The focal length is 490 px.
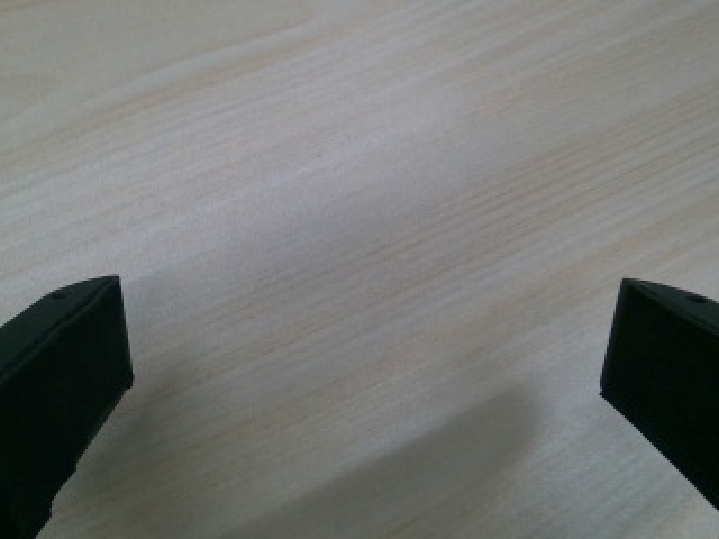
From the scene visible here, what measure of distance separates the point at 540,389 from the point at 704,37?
0.422 feet

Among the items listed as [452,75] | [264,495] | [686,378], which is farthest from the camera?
[452,75]

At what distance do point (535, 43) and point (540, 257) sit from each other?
7.0 cm

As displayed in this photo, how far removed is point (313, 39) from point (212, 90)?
0.111 ft

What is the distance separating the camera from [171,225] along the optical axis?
115mm

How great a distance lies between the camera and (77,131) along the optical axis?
12.0cm

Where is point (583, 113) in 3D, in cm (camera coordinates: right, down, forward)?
(6.4, -4.5, 14.4)

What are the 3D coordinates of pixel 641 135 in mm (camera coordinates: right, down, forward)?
(80, -38, 144)

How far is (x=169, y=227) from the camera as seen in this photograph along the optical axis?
0.377 feet

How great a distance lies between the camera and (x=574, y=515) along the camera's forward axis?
108mm

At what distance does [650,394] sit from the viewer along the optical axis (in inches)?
3.33

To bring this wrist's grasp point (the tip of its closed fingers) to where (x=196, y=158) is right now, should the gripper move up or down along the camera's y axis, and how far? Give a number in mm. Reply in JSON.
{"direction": "up", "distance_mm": 36}

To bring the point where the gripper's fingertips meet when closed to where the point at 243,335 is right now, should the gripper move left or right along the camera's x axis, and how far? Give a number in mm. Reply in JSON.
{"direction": "left", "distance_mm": 27}

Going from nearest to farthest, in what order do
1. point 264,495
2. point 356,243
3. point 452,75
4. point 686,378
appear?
point 686,378 < point 264,495 < point 356,243 < point 452,75

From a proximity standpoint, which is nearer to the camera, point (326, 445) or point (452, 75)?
point (326, 445)

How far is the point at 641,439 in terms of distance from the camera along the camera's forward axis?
11.5 cm

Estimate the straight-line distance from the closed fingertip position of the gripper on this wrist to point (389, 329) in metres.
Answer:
0.009

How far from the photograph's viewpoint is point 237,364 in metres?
0.11

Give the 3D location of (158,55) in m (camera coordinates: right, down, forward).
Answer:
(-0.056, -0.060, 0.131)

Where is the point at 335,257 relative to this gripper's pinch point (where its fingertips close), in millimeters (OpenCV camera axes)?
(-6, -11, 5)

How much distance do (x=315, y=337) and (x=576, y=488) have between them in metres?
0.07

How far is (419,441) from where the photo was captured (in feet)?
0.35

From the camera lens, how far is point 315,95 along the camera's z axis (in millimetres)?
134

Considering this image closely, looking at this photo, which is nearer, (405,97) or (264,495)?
(264,495)

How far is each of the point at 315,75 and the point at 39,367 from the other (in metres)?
0.10

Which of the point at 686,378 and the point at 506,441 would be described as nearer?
the point at 686,378

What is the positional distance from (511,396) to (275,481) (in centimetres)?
5.6
